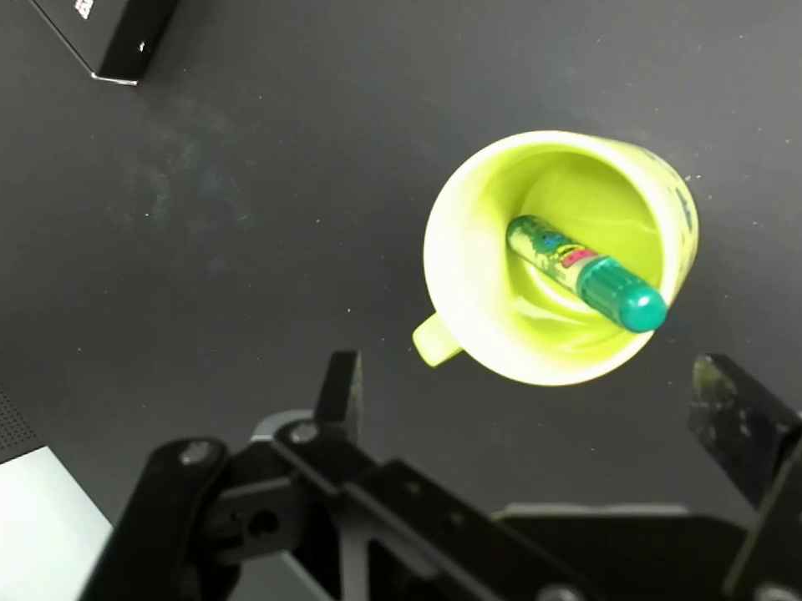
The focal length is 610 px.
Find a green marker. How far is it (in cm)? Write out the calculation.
Location: (587, 272)
Endpoints: (572, 292), (599, 254)
Span in pixels = sqrt((599 - 572)^2 + (292 - 254)^2) = 47 px
True span ≈ 1.6 cm
Distance from the camera = focal length * true span / span in pixels = 610 * 1.6 / 47 = 20.8 cm
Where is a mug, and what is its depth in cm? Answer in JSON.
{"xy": [591, 182], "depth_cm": 28.6}
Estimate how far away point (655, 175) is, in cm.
20.4
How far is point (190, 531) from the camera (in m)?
0.089
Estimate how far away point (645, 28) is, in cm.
26.4
